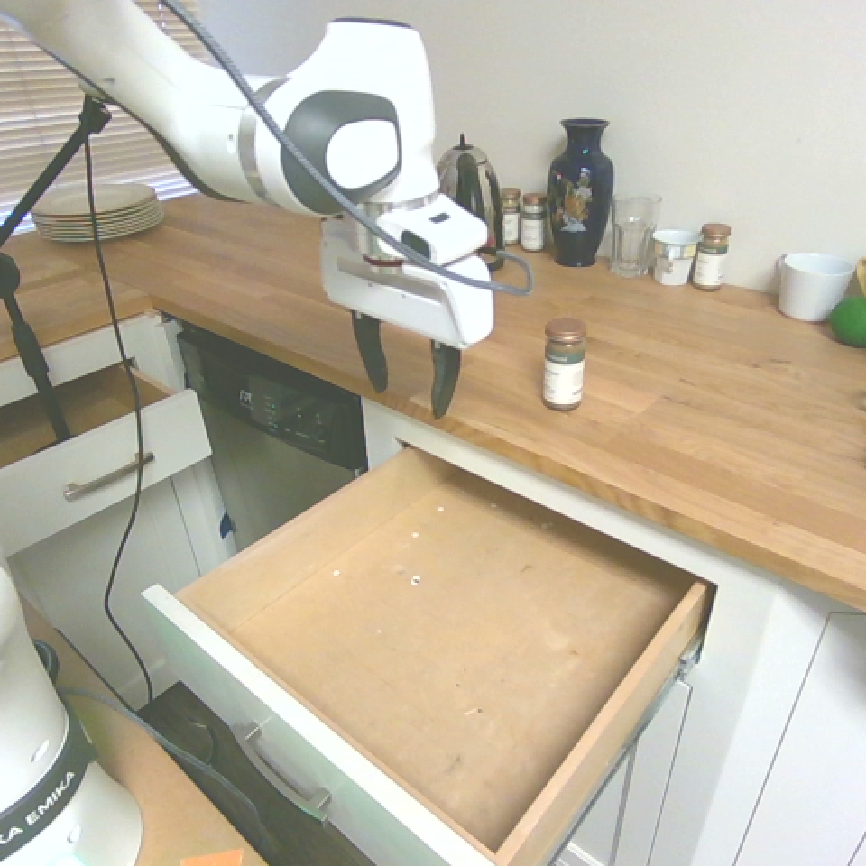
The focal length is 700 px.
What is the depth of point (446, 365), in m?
0.672
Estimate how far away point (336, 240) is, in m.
0.677
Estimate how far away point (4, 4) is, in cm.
35.1
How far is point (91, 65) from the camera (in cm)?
45.8
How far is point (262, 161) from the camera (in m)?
0.501
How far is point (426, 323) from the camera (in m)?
0.647
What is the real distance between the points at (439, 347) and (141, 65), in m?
0.318
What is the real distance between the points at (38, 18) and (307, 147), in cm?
16.6
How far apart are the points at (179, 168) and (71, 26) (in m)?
0.170
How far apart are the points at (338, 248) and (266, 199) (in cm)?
14.7
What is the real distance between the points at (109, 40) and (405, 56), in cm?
20.4
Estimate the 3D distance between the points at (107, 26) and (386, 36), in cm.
18.9
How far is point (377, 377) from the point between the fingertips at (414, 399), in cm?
4.6
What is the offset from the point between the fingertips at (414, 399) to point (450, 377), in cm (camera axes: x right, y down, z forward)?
3.9, -1.9, -5.5
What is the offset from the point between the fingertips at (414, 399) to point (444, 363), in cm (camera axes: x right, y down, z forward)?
3.4, -3.1, -7.6
